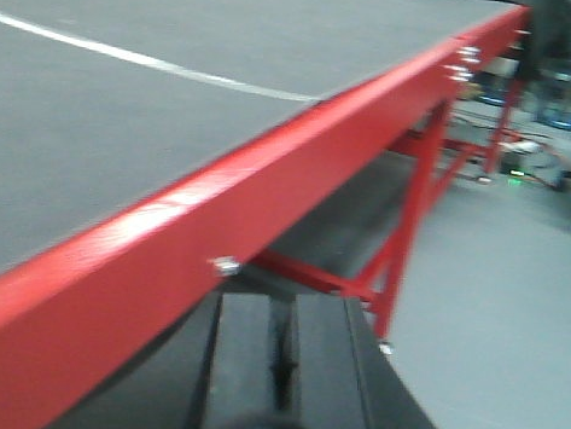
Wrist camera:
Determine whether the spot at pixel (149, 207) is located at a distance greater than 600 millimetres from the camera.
No.
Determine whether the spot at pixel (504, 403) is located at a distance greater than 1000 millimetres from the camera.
Yes.
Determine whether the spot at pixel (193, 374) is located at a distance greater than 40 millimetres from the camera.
Yes.
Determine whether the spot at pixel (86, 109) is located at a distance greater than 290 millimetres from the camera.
Yes.
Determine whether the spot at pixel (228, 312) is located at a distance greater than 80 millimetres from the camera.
Yes.
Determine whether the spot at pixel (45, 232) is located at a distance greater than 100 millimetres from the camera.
Yes.
